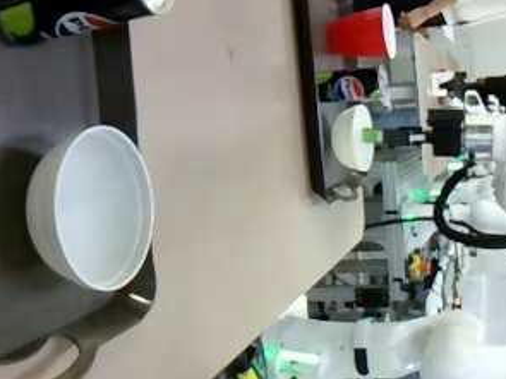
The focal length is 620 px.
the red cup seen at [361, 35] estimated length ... 0.119 m
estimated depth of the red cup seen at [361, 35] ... 1.040 m
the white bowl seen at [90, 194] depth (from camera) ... 0.471 m
